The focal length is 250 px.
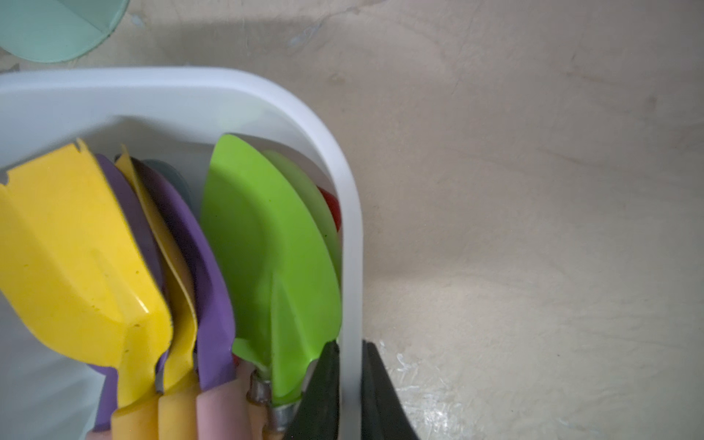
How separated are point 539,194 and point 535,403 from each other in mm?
115

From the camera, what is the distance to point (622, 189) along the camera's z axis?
0.146m

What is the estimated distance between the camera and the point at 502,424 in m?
0.145

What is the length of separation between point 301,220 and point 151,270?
0.060 metres

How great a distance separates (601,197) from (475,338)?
10.8cm

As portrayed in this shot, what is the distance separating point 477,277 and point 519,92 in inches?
4.23

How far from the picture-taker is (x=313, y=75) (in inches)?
5.94

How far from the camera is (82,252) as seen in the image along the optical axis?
0.102m

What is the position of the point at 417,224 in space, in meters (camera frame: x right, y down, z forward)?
(0.042, 0.004, 0.149)

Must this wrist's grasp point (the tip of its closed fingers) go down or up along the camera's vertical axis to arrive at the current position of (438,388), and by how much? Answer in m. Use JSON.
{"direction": "down", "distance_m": 0.044}

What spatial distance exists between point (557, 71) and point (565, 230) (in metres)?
0.089

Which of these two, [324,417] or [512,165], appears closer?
[324,417]

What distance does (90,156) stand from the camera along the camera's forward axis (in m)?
0.091

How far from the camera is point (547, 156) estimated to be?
0.486 feet

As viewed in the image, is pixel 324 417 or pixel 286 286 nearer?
pixel 324 417

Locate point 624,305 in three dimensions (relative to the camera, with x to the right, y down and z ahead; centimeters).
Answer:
(16.2, 4.8, 14.4)

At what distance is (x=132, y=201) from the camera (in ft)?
0.320

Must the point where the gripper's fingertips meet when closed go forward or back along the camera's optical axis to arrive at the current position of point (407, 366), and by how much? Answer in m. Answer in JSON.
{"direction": "forward", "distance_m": 0.052}

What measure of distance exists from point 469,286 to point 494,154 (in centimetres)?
7.5

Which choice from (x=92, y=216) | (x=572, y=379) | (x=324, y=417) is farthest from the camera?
(x=572, y=379)

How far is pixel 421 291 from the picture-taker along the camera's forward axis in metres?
0.148

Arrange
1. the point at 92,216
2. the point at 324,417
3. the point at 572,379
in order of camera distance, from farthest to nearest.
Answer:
1. the point at 572,379
2. the point at 92,216
3. the point at 324,417

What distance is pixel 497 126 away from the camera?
0.150 m

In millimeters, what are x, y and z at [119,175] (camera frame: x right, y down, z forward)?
(-90, -16, 97)

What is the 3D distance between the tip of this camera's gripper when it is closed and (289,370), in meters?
0.033

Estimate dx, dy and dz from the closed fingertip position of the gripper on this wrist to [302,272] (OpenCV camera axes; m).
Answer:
(-0.021, -0.028, 0.015)

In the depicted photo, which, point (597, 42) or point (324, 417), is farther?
point (597, 42)
